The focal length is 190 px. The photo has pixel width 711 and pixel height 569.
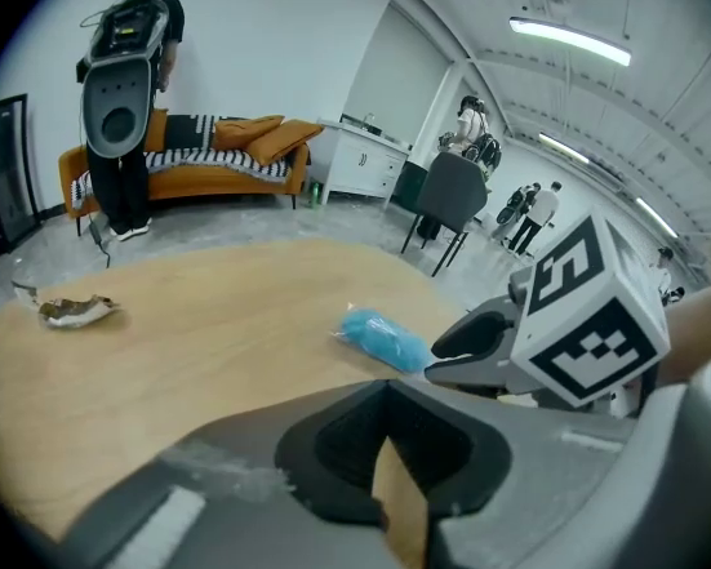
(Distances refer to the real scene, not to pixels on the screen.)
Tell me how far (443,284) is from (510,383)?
135.7 cm

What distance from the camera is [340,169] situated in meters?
1.718

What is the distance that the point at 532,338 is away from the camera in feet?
0.231

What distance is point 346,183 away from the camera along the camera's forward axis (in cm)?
186.8

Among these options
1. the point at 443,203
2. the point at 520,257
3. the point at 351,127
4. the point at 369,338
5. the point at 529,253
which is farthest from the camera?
the point at 529,253

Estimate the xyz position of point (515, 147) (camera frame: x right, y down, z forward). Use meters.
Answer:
(3.748, -3.372, 3.158)

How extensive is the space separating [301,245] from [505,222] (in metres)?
4.359

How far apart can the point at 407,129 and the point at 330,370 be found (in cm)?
336.0

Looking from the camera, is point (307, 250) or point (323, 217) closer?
point (307, 250)

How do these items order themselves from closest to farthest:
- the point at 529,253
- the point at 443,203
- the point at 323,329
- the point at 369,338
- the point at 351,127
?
the point at 369,338 → the point at 323,329 → the point at 443,203 → the point at 351,127 → the point at 529,253

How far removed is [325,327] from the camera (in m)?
0.249

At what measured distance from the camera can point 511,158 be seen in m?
3.309

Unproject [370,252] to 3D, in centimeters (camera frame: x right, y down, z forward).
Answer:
(3.4, -7.3, 43.7)

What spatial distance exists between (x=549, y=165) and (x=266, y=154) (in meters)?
5.525

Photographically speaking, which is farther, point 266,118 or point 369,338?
point 266,118

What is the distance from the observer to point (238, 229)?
1.160 metres

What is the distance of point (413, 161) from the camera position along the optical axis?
9.234ft

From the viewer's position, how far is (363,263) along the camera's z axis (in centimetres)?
39.1

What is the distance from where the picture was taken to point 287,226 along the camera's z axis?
53.03 inches

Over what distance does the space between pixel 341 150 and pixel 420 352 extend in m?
1.904

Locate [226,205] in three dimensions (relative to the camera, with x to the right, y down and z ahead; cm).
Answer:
(-101.6, -60.0, 134.9)

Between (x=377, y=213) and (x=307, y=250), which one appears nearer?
(x=307, y=250)

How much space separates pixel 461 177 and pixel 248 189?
1.391 meters
